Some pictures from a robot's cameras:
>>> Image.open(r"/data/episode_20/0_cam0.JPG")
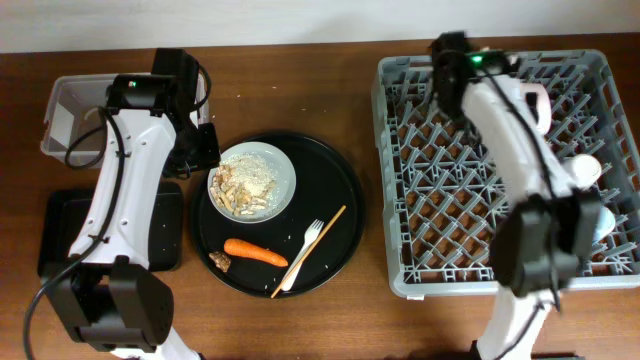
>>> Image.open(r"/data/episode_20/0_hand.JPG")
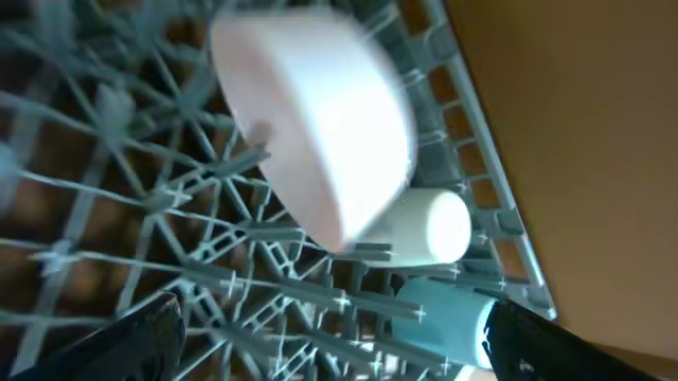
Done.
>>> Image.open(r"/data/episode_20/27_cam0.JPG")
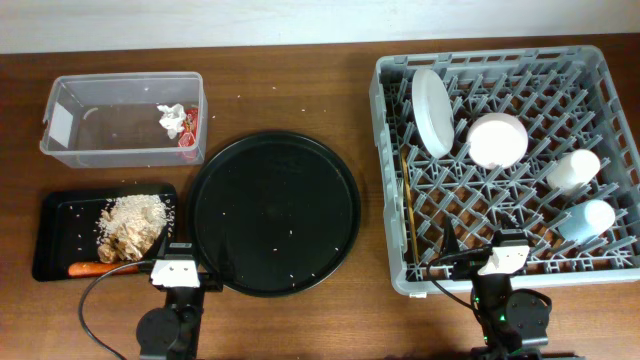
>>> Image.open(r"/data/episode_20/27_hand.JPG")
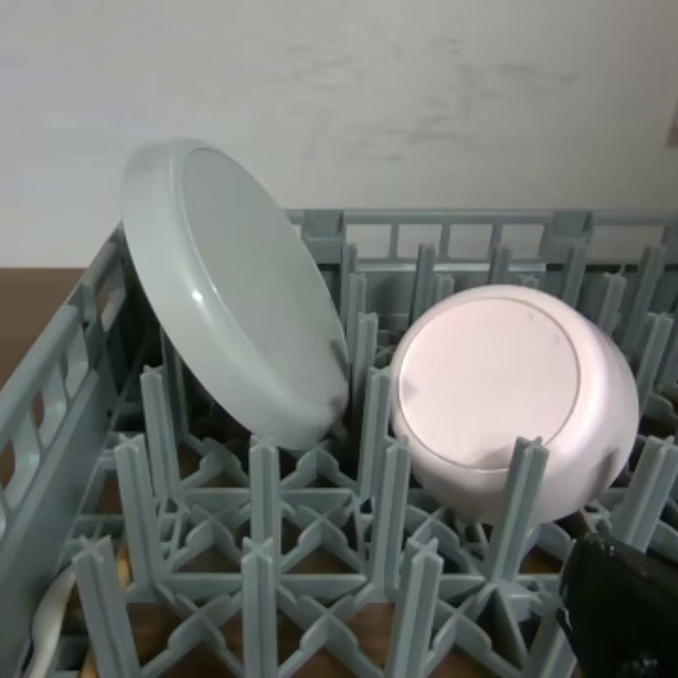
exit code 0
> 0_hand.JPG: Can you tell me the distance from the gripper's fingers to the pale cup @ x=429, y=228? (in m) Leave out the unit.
0.172
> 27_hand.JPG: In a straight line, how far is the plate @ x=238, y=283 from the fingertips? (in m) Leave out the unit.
0.203
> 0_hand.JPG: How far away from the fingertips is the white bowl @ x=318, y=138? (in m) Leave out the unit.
0.066
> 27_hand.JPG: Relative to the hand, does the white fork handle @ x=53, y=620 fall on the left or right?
left
